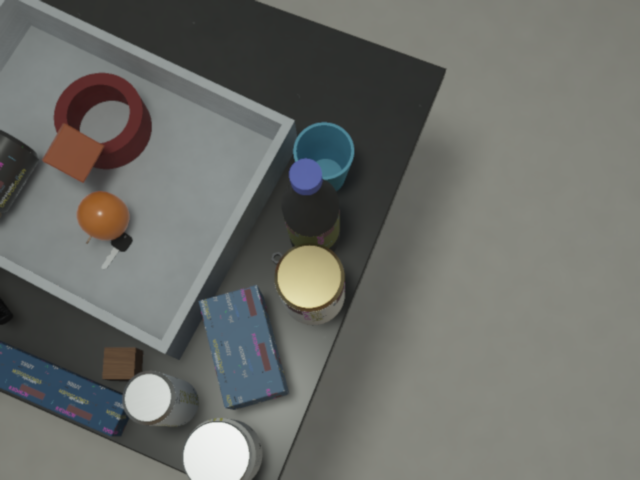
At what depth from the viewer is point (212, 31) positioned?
1.01 m

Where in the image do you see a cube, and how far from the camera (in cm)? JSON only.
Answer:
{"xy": [73, 153], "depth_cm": 86.1}

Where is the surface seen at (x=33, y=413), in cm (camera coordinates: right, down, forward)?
(-55.8, 33.8, 150.7)

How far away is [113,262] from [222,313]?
0.582 feet

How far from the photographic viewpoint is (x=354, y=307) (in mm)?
1538

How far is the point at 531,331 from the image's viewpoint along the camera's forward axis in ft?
4.97

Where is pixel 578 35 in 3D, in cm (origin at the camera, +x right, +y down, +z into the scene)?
(55.7, -44.0, 166.6)

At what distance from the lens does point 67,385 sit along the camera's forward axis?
0.86 m

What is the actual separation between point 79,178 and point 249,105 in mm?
209

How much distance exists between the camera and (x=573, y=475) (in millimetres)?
1448

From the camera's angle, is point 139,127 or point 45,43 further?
point 45,43

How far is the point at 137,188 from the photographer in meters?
0.95

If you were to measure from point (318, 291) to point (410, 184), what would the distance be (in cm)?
82.9

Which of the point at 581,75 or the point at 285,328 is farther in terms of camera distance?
the point at 581,75

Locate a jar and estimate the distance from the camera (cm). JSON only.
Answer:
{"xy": [222, 451], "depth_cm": 78.4}

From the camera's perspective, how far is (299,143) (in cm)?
87.8

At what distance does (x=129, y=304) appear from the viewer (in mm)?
918

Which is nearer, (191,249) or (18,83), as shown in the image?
(191,249)

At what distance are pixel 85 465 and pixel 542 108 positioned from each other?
1168 mm
